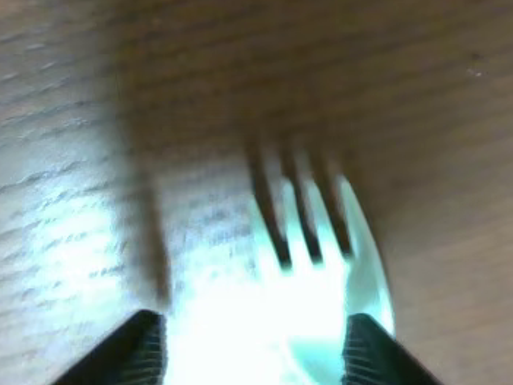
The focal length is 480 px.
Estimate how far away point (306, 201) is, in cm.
9.5
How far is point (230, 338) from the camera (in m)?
0.11
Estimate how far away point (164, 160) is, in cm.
9.0
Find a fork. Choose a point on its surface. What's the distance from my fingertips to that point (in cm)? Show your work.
Where the fingertips would meet: at (250, 349), depth ≈ 9.5 cm
Fork: at (335, 287), depth ≈ 10.3 cm
Ahead = object depth - fingertip depth = 10.3 - 9.5 = 0.8 cm
Right of the fingertips ≈ 1.8 cm
Down from the fingertips ≈ -1.0 cm
Distance = √(ahead² + right² + down²) = √(0.8² + 1.8² + (-1.0)²) = 2.2 cm
